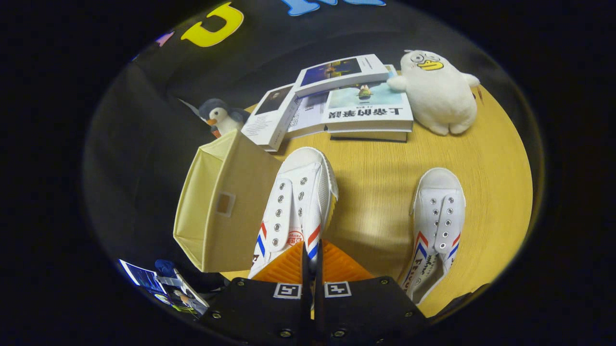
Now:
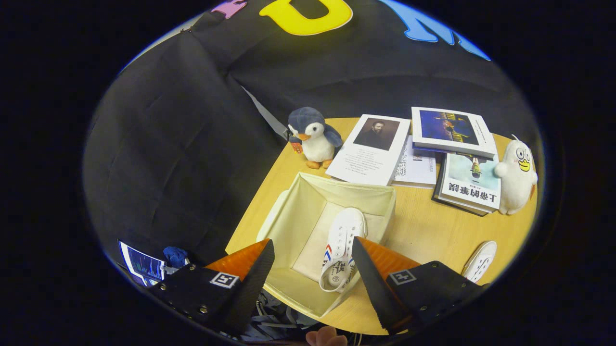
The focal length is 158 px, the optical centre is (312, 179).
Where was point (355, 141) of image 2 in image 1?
[256, 113]
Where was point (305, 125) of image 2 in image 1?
[209, 112]
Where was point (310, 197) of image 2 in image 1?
[212, 165]
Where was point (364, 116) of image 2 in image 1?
[267, 92]
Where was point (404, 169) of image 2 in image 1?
[297, 120]
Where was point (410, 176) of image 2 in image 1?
[301, 124]
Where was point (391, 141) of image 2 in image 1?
[282, 101]
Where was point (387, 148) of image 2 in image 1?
[277, 108]
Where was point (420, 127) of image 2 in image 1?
[301, 80]
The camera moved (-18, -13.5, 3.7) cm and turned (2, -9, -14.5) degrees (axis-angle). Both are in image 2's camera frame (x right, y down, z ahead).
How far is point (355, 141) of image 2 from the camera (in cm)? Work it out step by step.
Match in image 1: (256, 113)
Lens distortion: too large to triangulate
Depth by eye ≈ 46.1 cm
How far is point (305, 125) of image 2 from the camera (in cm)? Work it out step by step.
Match in image 1: (209, 112)
Lens distortion: too large to triangulate
Depth by eye ≈ 39.9 cm
